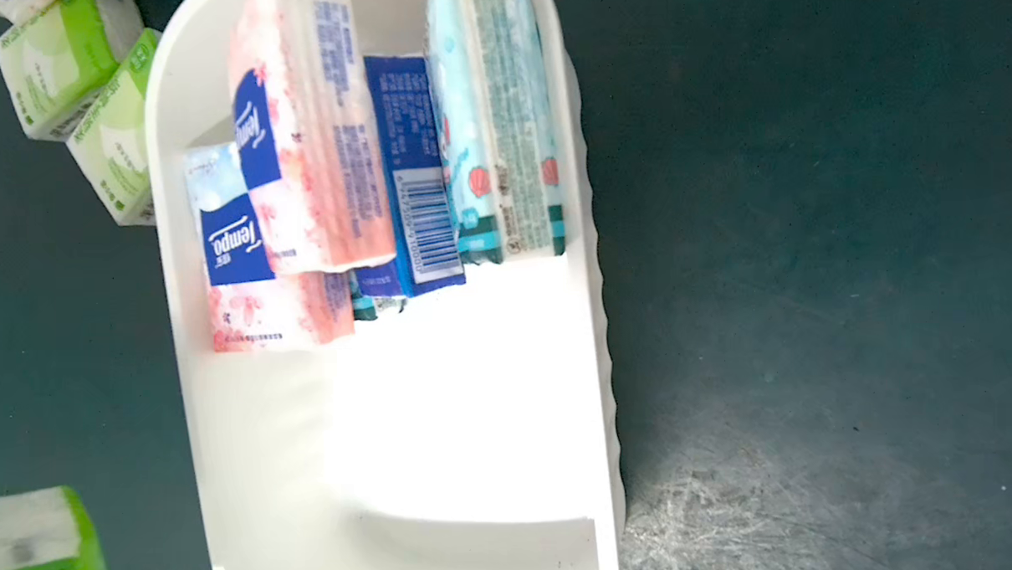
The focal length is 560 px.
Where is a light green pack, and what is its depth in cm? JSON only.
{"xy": [62, 53], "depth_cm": 28.2}
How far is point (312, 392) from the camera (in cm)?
26.9
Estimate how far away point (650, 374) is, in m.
0.23
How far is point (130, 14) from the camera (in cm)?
29.1
